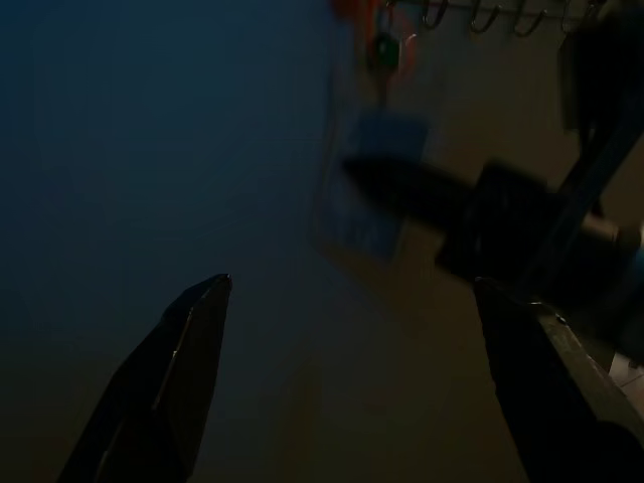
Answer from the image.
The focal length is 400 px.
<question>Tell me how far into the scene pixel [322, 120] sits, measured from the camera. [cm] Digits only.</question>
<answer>25.1</answer>
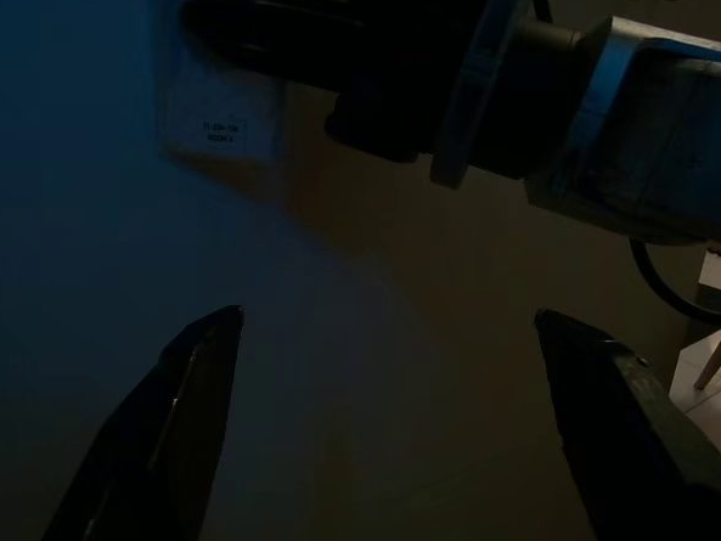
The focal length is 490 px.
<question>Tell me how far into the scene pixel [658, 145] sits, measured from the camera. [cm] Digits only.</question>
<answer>12.6</answer>
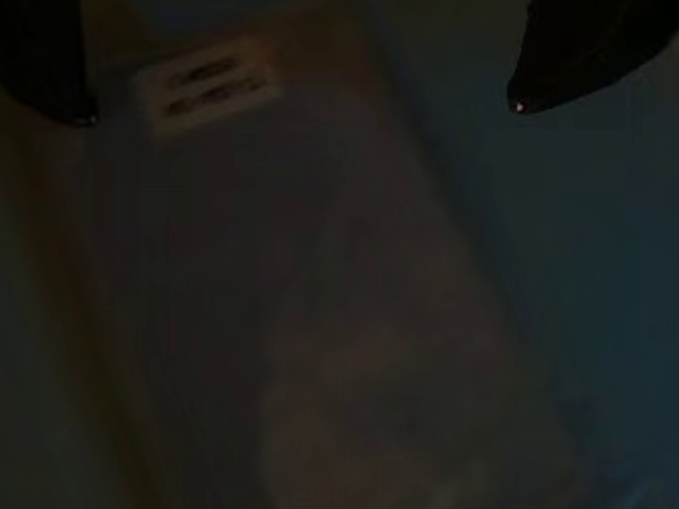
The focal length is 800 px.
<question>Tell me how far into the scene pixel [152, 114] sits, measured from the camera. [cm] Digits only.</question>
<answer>10.3</answer>
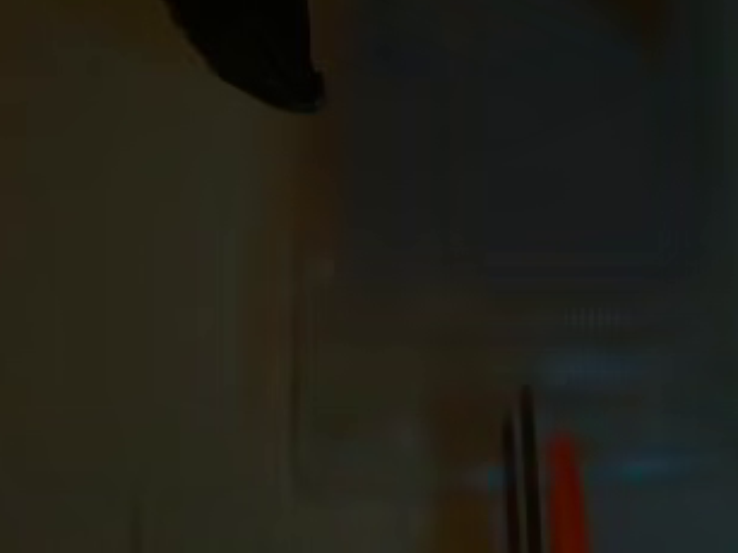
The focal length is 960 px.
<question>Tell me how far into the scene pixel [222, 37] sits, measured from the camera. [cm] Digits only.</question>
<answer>8.9</answer>
